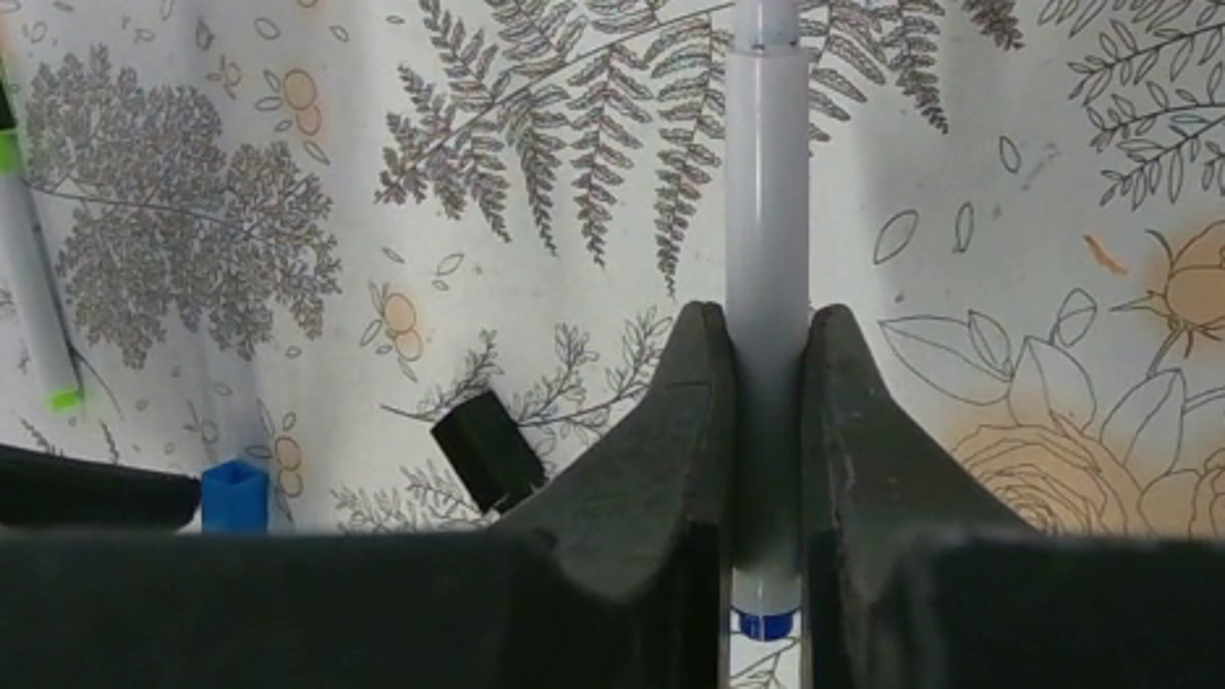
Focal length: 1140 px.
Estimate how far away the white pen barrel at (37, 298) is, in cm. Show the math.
Physical span ≈ 6.7 cm
Endpoints: (2, 174), (64, 394)
Apparent span = √((64 - 2)² + (394 - 174)²) = 229 px
Depth = focal length × physical span / apparent span = 1140 × 6.7 / 229 = 33.4 cm
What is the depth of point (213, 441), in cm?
30.9
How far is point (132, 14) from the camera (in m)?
0.300
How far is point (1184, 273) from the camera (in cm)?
18.3
